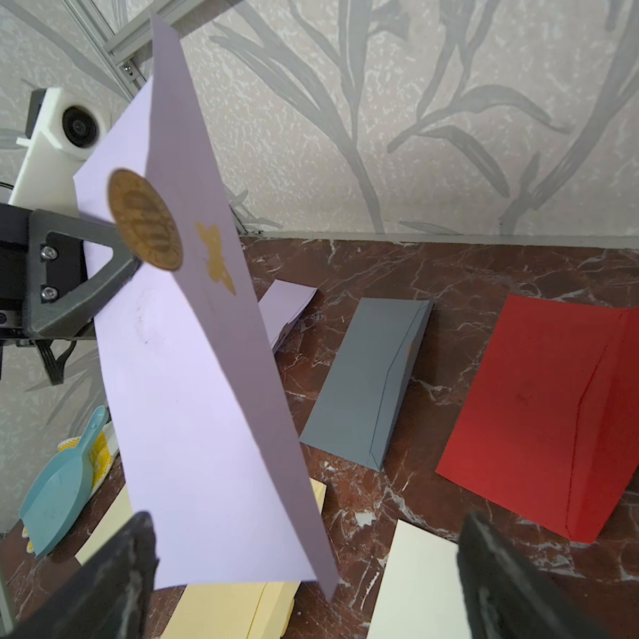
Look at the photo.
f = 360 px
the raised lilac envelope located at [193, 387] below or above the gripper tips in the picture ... above
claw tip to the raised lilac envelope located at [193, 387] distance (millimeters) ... 74
